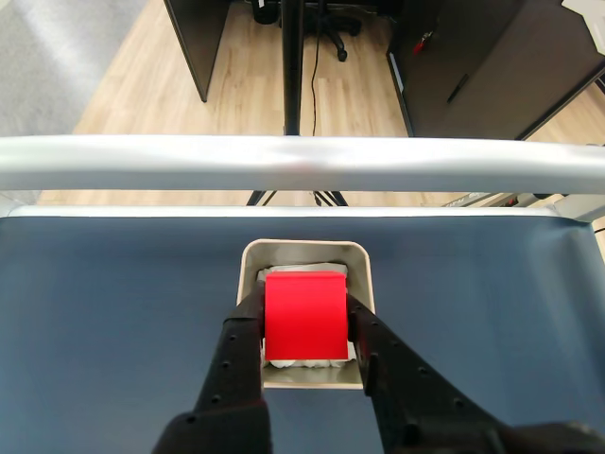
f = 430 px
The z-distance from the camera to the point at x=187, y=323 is 0.250m.
